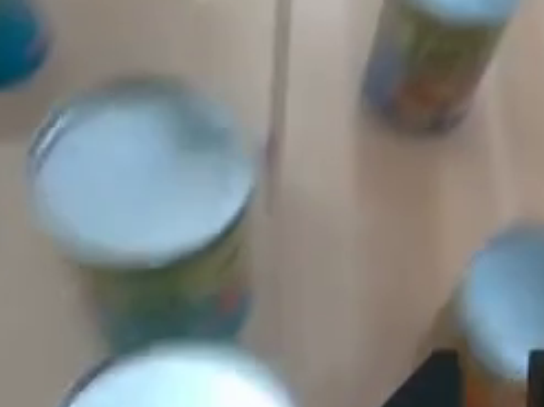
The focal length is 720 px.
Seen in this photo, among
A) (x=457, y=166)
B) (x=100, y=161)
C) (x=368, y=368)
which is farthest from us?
(x=457, y=166)

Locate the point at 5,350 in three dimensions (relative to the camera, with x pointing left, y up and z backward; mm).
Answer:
(103, -59, -308)

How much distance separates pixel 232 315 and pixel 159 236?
2.81 inches

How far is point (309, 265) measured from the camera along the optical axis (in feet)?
1.25

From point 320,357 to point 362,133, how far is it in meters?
0.14

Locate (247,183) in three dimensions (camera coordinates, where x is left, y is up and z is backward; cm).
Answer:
(0.6, 0.6, -23.6)

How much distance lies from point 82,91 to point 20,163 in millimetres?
89

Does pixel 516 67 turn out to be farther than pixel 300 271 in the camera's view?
Yes

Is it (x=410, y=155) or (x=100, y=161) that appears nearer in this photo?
(x=100, y=161)

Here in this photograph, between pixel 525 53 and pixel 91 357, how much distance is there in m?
0.33

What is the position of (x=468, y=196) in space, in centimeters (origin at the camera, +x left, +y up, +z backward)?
(-11.3, 0.5, -40.7)

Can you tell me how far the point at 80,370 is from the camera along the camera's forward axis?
0.30 meters

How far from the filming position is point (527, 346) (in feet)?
0.84

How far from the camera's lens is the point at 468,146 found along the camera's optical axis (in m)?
0.42

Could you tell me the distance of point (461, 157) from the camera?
421 mm

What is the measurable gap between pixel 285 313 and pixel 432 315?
0.251ft

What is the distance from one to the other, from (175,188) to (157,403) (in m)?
0.07

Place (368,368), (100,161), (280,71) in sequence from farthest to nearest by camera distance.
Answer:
(280,71), (368,368), (100,161)

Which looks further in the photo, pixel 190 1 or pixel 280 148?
pixel 190 1

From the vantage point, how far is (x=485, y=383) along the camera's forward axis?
0.905 ft

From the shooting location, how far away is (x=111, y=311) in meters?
0.26

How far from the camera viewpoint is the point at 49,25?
0.45 meters

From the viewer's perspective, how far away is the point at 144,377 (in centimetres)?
20.7
